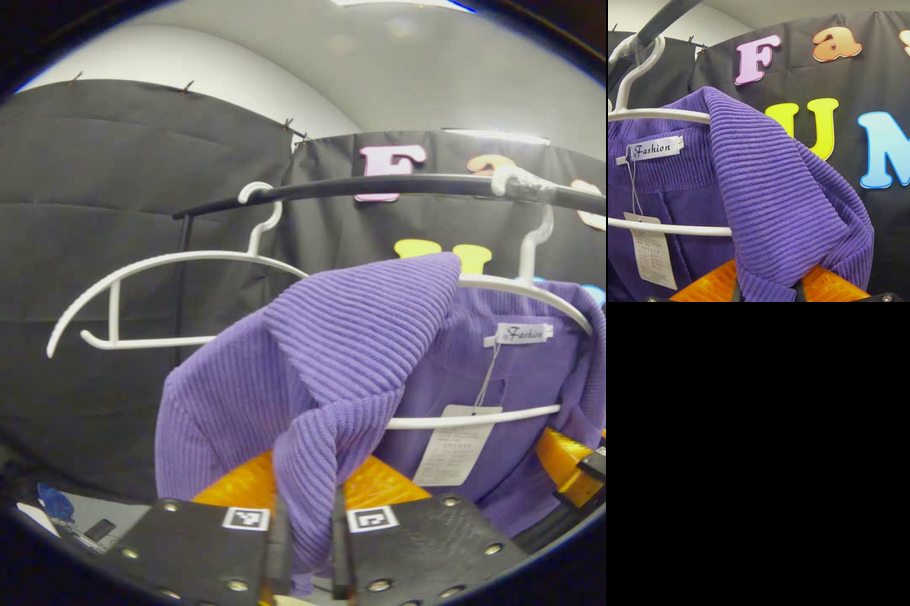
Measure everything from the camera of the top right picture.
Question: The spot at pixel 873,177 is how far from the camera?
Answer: 70.2 centimetres

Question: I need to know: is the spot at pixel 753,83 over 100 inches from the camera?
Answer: no

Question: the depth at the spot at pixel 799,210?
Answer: 10.9 centimetres

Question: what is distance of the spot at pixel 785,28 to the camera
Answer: 100.5 centimetres

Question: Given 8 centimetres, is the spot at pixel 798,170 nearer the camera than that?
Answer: no

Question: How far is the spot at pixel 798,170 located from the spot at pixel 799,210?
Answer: 2.8 centimetres

